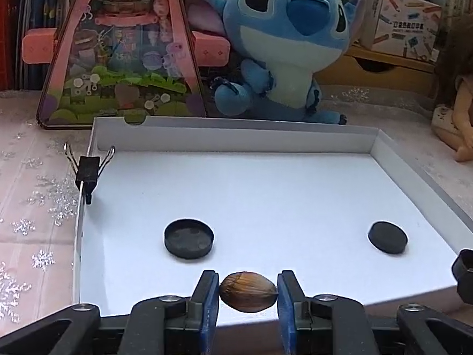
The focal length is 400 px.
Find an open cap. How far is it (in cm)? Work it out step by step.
Pixel: (189, 239)
Edge pixels: (164, 239), (213, 239)
Span in pixels = 213 - 164 = 49 px
Real span ≈ 3.4 cm
Depth = focal length × real span / span in pixels = 400 × 3.4 / 49 = 27.8 cm
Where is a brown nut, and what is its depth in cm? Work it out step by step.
Pixel: (248, 300)
Edge pixels: (243, 312), (251, 272)
Span in pixels = √((251 - 243)² + (312 - 272)²) = 41 px
Real span ≈ 1.6 cm
Depth = focal length × real span / span in pixels = 400 × 1.6 / 41 = 15.6 cm
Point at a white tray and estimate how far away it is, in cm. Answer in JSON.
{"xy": [414, 174], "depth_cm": 37.9}
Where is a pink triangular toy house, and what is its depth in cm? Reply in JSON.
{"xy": [125, 29], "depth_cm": 36.9}
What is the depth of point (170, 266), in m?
0.25
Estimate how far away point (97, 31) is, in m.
0.36
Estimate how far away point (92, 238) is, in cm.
24.7
